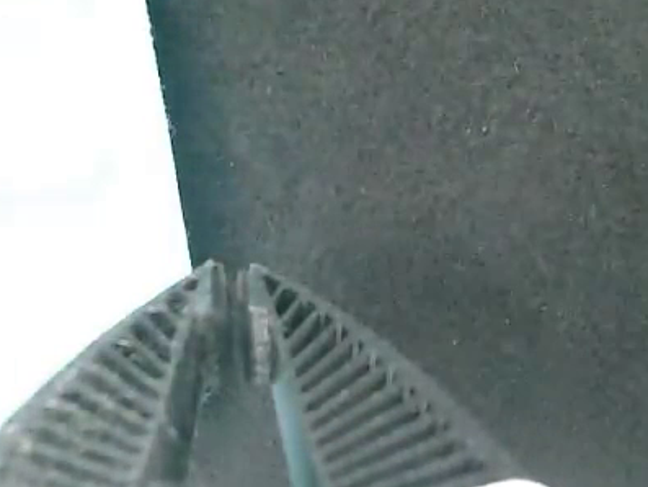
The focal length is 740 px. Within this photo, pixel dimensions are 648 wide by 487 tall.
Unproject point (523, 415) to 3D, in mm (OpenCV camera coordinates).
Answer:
(51, 44, 197)

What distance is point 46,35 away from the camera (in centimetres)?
19.0

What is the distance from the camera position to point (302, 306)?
0.12 meters

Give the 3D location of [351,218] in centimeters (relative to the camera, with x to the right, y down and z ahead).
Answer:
(0.7, -0.7, 19.3)

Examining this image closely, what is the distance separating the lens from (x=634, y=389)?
20.2cm

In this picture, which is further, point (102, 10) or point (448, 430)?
point (102, 10)

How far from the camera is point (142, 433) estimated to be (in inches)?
3.66

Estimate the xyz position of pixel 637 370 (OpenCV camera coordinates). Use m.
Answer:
(0.083, 0.033, 0.203)

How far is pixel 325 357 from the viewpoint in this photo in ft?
0.36

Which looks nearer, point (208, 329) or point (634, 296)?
point (208, 329)

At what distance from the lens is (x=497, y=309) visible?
0.646 ft

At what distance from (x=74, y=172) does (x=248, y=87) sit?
0.166ft

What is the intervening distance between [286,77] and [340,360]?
4.16 inches

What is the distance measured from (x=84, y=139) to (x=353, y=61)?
0.244ft

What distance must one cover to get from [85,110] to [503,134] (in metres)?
0.11

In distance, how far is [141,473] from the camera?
8.7cm

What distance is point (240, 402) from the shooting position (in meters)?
0.19

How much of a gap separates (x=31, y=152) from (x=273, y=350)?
10.7 centimetres

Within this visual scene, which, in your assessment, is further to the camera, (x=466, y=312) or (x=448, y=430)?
(x=466, y=312)

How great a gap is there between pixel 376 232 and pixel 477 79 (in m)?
0.05

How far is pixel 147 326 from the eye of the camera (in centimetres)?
11.2
